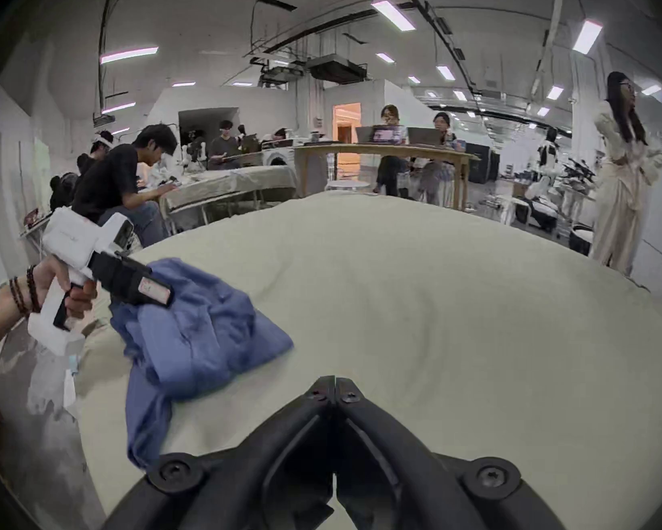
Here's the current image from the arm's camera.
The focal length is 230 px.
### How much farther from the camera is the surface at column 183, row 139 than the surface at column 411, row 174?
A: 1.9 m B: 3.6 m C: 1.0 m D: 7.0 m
A

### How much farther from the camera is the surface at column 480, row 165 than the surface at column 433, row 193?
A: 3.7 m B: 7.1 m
A

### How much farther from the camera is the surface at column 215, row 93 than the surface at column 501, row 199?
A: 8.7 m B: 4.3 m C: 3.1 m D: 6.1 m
C

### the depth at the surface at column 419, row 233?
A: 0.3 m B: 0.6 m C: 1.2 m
B

